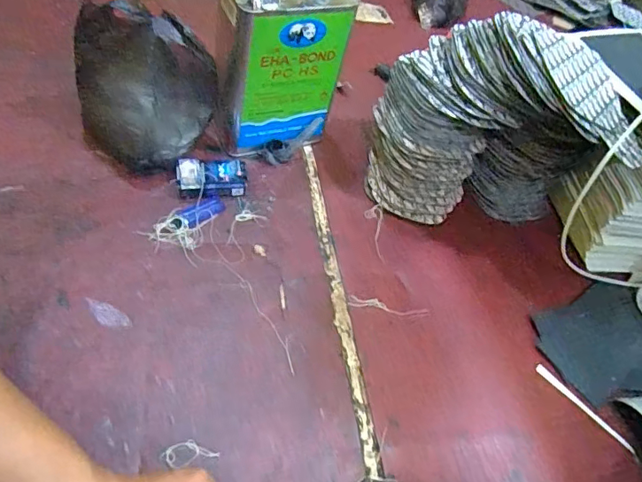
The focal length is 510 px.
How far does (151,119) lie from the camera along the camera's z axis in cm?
68.2

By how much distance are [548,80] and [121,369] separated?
57.7 cm

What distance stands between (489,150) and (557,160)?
0.100 metres

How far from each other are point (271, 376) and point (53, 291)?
0.275 meters

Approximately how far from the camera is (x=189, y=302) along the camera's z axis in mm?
627

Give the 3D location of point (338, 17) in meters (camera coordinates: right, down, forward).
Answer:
(0.024, -0.300, 0.657)

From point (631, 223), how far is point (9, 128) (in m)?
0.916

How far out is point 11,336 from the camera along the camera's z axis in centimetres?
56.2

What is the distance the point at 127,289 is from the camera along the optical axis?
0.622m

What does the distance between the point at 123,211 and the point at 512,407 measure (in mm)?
546

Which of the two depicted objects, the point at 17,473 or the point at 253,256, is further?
the point at 253,256

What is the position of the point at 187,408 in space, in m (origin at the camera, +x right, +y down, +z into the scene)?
(-0.142, 0.173, 0.557)

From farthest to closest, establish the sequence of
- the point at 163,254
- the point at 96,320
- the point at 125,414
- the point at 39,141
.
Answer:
the point at 39,141 > the point at 163,254 > the point at 96,320 > the point at 125,414

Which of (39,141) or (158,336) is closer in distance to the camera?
(158,336)

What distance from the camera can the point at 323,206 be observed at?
763mm

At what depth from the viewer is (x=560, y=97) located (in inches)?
22.76

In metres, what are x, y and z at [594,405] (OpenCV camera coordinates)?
(0.325, 0.192, 0.646)

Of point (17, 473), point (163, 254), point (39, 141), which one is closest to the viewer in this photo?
point (17, 473)

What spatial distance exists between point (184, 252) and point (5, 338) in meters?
0.215

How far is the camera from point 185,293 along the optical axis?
2.079ft

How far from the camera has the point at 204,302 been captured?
62.9cm

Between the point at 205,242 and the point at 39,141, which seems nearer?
the point at 205,242

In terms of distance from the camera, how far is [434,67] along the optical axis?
0.685m
